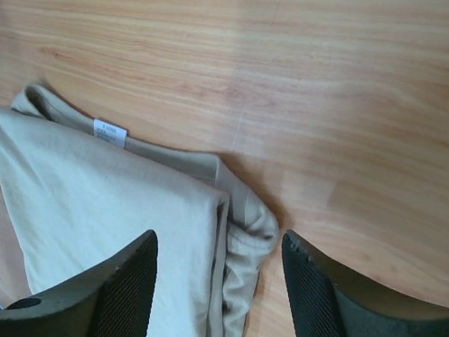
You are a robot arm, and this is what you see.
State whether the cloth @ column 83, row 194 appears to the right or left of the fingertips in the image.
left

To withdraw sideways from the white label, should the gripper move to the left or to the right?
right

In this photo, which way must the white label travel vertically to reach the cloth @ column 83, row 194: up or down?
down

